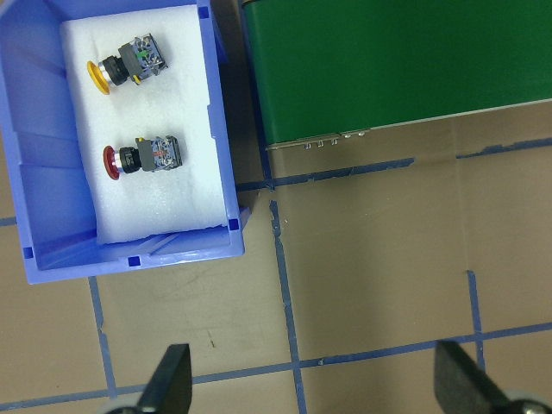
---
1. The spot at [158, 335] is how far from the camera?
It's about 51.0 cm away.
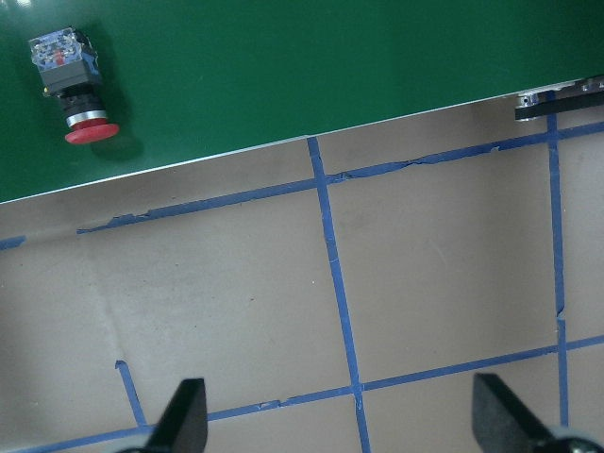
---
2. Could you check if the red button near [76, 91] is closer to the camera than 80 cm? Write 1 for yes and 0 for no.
1
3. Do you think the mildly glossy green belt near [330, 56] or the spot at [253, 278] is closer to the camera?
That's the mildly glossy green belt near [330, 56].
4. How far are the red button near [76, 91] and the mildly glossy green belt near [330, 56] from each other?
It comes to 19.7 cm.
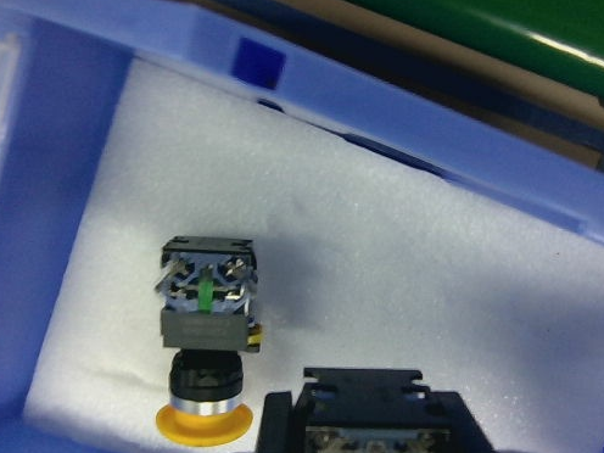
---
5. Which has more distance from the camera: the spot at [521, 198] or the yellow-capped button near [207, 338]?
The more distant is the yellow-capped button near [207, 338].
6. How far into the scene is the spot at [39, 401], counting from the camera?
Looks like 25.9 cm.
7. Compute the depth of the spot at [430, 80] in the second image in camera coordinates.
I'd say 35.1 cm.
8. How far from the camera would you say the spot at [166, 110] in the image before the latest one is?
Its depth is about 34.9 cm.
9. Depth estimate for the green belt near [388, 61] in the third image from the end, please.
The green belt near [388, 61] in the third image from the end sits about 42.4 cm away.
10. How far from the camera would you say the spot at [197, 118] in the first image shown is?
Roughly 46.1 cm.
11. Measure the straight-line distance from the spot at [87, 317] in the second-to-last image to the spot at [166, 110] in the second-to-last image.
Best guess: 24.8 cm.
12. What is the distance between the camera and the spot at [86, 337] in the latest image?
About 25.3 cm from the camera.
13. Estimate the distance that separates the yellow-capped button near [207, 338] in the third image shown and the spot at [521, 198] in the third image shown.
approx 13.1 cm
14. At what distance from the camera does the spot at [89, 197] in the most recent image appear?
Somewhere near 24.3 cm.
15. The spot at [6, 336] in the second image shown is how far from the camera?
The spot at [6, 336] in the second image shown sits about 45.8 cm away.
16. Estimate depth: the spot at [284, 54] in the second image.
Maybe 34.5 cm.
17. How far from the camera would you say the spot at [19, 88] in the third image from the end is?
About 37.9 cm from the camera.
